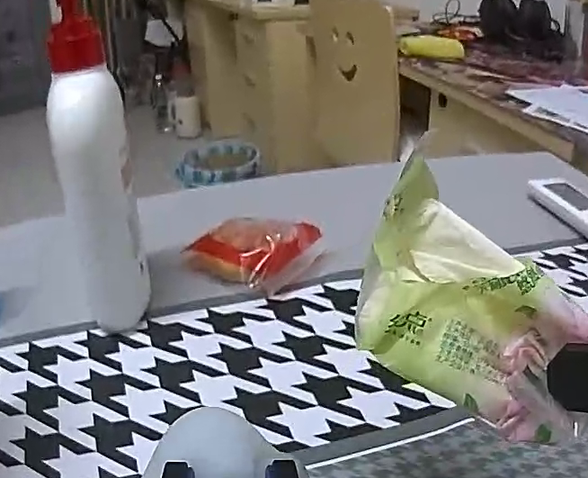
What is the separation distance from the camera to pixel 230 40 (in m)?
2.241

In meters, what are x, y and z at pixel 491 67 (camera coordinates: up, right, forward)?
(0.323, 0.365, 0.946)

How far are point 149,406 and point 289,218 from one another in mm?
200

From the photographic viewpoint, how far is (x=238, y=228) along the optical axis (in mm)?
355

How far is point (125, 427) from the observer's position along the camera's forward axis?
241 mm

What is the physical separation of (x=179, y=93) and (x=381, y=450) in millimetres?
2670

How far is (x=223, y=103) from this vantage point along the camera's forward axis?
2.452m

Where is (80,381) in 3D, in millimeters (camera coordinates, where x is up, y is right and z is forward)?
(-72, -111, 267)

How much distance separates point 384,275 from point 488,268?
0.112 ft

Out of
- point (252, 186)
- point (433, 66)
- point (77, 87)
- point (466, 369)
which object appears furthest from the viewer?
point (433, 66)

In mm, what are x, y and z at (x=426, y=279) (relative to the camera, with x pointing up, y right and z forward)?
(-12, 42, 172)

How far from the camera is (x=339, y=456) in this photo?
0.751 feet

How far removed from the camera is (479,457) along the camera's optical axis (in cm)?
22.9

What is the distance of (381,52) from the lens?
0.981 metres

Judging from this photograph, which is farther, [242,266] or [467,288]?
[242,266]

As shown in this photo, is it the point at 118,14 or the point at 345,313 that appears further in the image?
the point at 118,14

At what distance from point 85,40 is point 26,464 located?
20.3cm

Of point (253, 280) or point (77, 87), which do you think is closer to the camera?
point (77, 87)

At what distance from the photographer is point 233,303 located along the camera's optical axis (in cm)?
32.4

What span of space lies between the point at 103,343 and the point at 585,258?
0.345m

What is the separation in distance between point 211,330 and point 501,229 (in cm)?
24.2

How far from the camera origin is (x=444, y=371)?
0.552 feet

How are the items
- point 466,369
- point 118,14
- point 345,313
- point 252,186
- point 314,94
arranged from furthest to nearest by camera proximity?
1. point 118,14
2. point 314,94
3. point 252,186
4. point 345,313
5. point 466,369
